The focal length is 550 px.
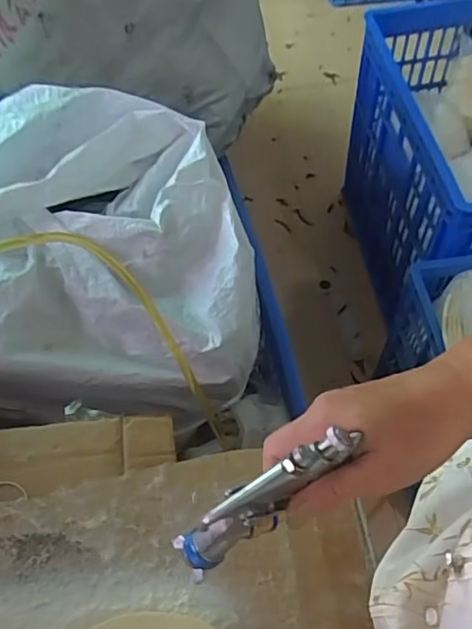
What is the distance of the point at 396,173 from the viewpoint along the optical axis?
1481 millimetres

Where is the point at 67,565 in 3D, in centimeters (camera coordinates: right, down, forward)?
(-16.8, 24.9, 49.8)

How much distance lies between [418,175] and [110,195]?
0.80 m

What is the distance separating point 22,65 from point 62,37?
7.6cm

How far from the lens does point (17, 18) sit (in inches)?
37.12

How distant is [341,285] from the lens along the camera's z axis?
172.1cm

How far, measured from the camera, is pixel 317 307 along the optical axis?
1.66 m

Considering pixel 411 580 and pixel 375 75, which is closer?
pixel 411 580

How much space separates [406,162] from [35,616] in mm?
1269

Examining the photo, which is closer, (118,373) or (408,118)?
(118,373)

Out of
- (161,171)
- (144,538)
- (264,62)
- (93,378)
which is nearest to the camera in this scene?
(144,538)

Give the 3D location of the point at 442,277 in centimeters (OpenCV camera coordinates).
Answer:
(42.4, -5.8, 122.0)

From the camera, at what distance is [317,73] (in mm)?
2429

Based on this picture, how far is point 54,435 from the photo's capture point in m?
0.60

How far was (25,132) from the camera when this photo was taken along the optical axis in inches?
32.11

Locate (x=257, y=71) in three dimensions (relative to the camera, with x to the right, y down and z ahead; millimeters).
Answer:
(36, -451, 1231)

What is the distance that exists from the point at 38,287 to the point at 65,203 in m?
0.12

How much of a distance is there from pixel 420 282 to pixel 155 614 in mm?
918

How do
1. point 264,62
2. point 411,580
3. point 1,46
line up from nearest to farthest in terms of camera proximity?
1. point 411,580
2. point 1,46
3. point 264,62

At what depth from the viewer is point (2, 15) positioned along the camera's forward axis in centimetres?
92.9

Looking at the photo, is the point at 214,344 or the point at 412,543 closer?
the point at 412,543

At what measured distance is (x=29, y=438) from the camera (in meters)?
0.60

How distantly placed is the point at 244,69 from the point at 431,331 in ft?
2.02
